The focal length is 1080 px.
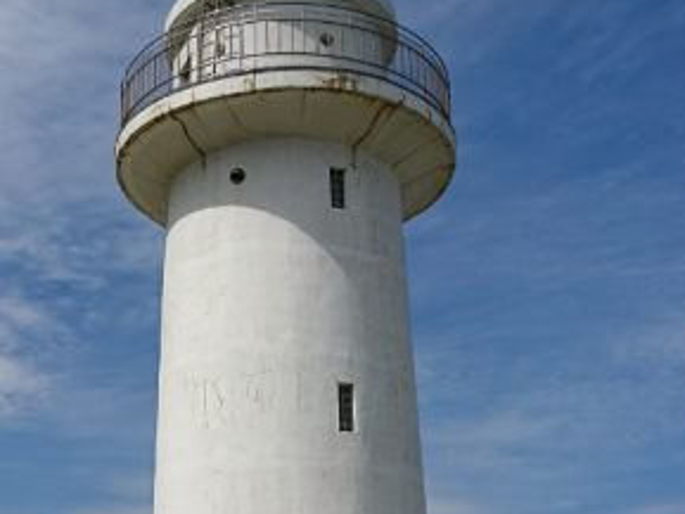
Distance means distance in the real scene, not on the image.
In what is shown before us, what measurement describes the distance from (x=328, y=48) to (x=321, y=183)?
199cm

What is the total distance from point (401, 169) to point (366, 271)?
2.25 metres

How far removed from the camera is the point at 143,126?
15583mm

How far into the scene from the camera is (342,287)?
1508 cm

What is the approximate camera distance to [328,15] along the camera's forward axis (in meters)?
16.2

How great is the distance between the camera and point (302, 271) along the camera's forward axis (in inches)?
589

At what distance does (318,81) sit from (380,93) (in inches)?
35.7

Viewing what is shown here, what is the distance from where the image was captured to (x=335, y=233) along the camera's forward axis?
50.4 feet

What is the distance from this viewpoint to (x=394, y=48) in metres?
16.7

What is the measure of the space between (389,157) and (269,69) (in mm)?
2620

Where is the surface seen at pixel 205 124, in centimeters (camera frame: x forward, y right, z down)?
(1540, -197, -188)

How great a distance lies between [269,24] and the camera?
51.8ft

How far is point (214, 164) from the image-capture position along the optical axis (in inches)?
626

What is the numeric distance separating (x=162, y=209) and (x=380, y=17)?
4530mm

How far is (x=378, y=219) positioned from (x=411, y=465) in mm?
3611

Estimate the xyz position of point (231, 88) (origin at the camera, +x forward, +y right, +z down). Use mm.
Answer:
(14869, -1540, -2289)

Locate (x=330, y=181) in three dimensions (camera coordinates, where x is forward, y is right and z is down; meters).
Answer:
(15.74, -0.19, -1.09)

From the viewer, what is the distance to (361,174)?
16.1m
